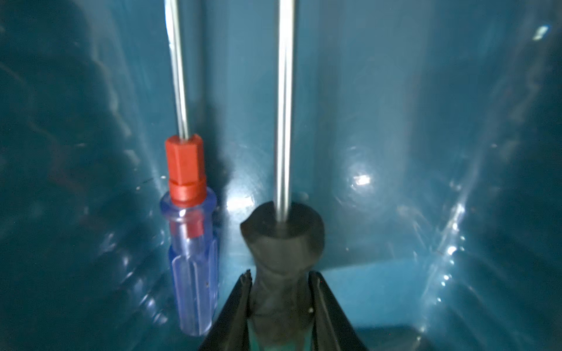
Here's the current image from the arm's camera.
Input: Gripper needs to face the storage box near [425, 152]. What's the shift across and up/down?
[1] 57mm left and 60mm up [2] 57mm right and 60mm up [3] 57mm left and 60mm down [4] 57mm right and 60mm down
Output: [2]
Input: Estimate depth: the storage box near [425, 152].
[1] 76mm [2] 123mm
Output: [1]
